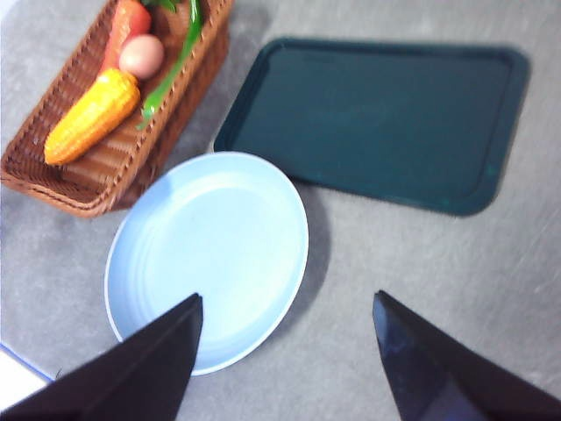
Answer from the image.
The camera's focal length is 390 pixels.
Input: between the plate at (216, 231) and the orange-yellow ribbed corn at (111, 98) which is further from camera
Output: the orange-yellow ribbed corn
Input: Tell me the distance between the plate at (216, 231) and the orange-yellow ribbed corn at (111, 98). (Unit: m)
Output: approximately 0.200 metres
